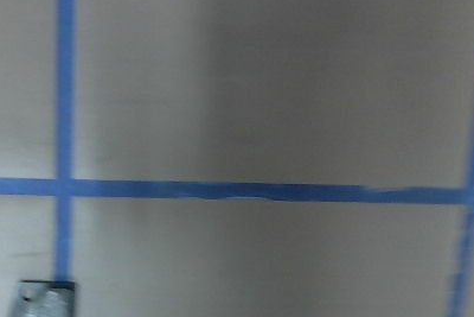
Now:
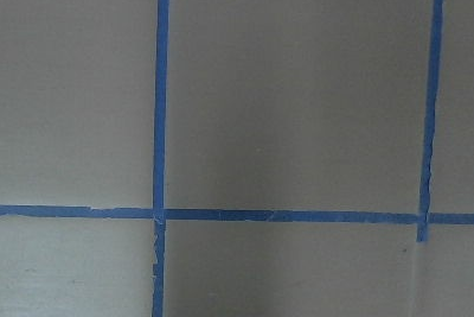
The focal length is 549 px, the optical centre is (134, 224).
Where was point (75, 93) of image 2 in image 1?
[353, 5]
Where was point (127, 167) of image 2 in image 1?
[425, 128]
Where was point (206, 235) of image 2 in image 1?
out of view
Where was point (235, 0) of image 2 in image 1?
out of view
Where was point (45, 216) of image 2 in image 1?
[292, 203]
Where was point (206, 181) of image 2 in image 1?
out of view
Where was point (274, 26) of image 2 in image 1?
out of view
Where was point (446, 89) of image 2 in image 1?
out of view
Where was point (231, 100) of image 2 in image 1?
out of view
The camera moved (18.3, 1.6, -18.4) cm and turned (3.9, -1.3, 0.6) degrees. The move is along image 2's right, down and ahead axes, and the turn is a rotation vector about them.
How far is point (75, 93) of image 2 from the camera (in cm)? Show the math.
Same point in image 1: (353, 5)
Lens distortion: small
Corrected for the turn = (353, 5) rotated by (-3.9, 1.3, -0.6) degrees = (360, 43)
Disparity in x = 360 - 75 = 285 px
Pixels from centre = 360 - 134 = 226 px
Depth = (focal length * move right - pixels from centre * move ahead) / disparity = (549 * 18.3 - 226 * (-18.4)) / 285 = (10046.7 - (-4158.4)) / 285 = 14205.1 / 285 = 49.8 cm
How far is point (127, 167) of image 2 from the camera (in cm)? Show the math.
Same point in image 1: (425, 128)
Lens distortion: small
Corrected for the turn = (425, 128) rotated by (-3.9, 1.3, -0.6) degrees = (437, 162)
Disparity in x = 437 - 127 = 310 px
Pixels from centre = 437 - 134 = 303 px
Depth = (focal length * move right - pixels from centre * move ahead) / disparity = (549 * 18.3 - 303 * (-18.4)) / 310 = (10046.7 - (-5575.2)) / 310 = 15621.9 / 310 = 50.4 cm
